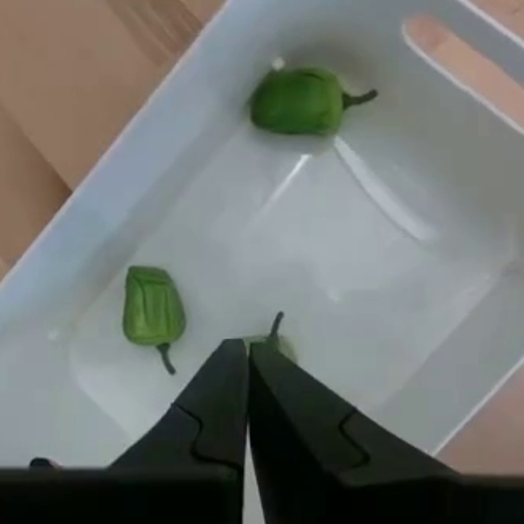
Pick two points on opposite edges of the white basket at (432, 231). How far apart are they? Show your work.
Real span ≈ 13.9 cm
Edge pixels: (116, 142), (464, 422)
Span in the image = √((464 − 116)² + (422 − 142)²) = 447 px
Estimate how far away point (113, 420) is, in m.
0.237
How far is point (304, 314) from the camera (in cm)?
22.2
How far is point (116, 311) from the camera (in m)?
0.235
